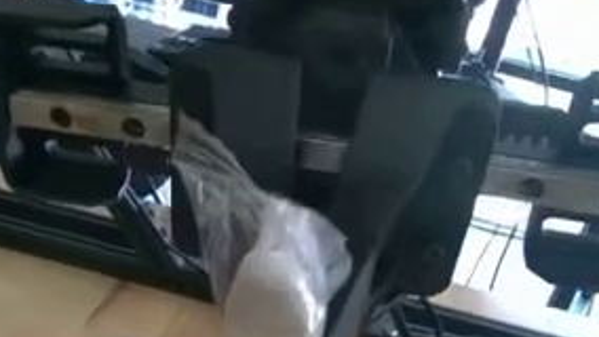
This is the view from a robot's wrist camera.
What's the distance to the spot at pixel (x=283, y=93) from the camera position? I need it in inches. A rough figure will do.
6 in.
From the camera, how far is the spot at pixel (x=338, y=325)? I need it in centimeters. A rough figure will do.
13 cm.
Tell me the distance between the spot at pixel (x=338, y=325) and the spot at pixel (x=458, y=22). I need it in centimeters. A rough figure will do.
9 cm.
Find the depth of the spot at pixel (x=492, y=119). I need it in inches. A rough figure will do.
6 in.
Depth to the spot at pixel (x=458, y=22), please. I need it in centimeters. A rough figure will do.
17 cm.
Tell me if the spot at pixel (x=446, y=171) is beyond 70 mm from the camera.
Yep.
